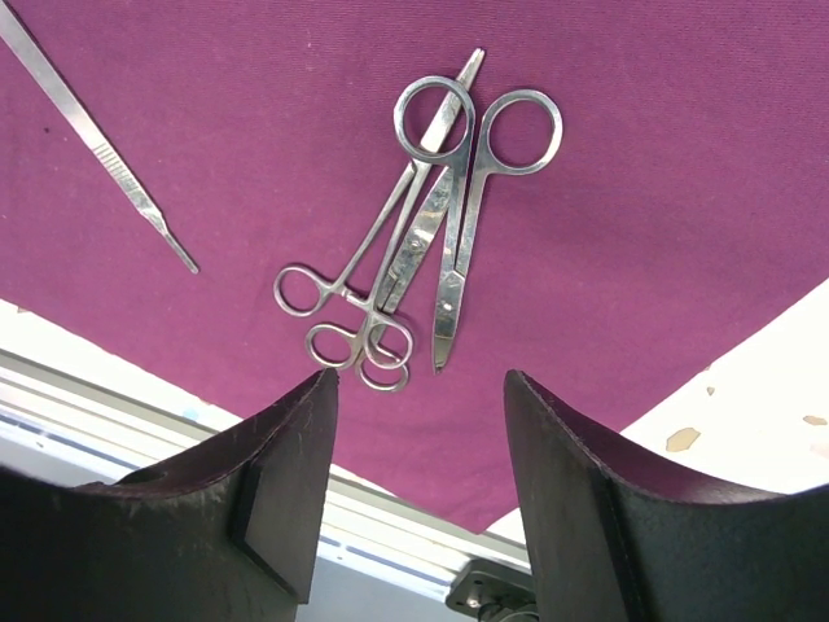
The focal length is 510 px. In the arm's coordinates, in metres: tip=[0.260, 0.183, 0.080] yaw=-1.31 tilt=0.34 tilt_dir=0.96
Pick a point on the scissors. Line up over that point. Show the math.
Scissors: pixel (461, 220)
Where the gripper would land: (459, 266)
Offset right in the image: about 0.000 m
Offset up in the image: about 0.020 m
Image right, in the arm's axes = (cos(yaw), sin(yaw)) = (cos(-1.31), sin(-1.31)) = (0.258, -0.966)
Image up, in the arm's axes = (-sin(yaw), cos(yaw)) = (0.966, 0.258)
Move = offset right * image right + offset up * image up = 0.000 * (0.258, -0.966) + 0.020 * (0.966, 0.258) = (0.019, 0.005) m
Goal = tip + move = (0.260, 0.183) + (0.019, 0.005) = (0.279, 0.188) m
Distance to move = sqrt(0.019^2 + 0.005^2) = 0.01965 m
Lined up already (within 0.02 m)? 0.01965 < 0.02, so yes
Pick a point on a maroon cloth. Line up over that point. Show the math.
Maroon cloth: pixel (671, 227)
Where the gripper would land: (459, 266)
Offset right in the image: about 0.075 m
Offset up in the image: about 0.025 m
Image right, in the arm's axes = (cos(yaw), sin(yaw)) = (cos(-1.31), sin(-1.31)) = (0.258, -0.966)
Image up, in the arm's axes = (-sin(yaw), cos(yaw)) = (0.966, 0.258)
Move = offset right * image right + offset up * image up = 0.075 * (0.258, -0.966) + 0.025 * (0.966, 0.258) = (0.043, -0.066) m
Goal = tip + move = (0.260, 0.183) + (0.043, -0.066) = (0.303, 0.117) m
Distance to move = sqrt(0.043^2 + (-0.066)^2) = 0.079 m
Lined up already (within 0.02 m)? 0.079 >= 0.02, so no
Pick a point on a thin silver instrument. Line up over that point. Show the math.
Thin silver instrument: pixel (39, 68)
Where the gripper would land: (459, 266)
Offset right in the image: about -0.165 m
Offset up in the image: about 0.067 m
Image right, in the arm's axes = (cos(yaw), sin(yaw)) = (cos(-1.31), sin(-1.31)) = (0.258, -0.966)
Image up, in the arm's axes = (-sin(yaw), cos(yaw)) = (0.966, 0.258)
Move = offset right * image right + offset up * image up = -0.165 * (0.258, -0.966) + 0.067 * (0.966, 0.258) = (0.022, 0.177) m
Goal = tip + move = (0.260, 0.183) + (0.022, 0.177) = (0.282, 0.360) m
Distance to move = sqrt(0.022^2 + 0.177^2) = 0.178 m
Lined up already (within 0.02 m)? 0.178 >= 0.02, so no
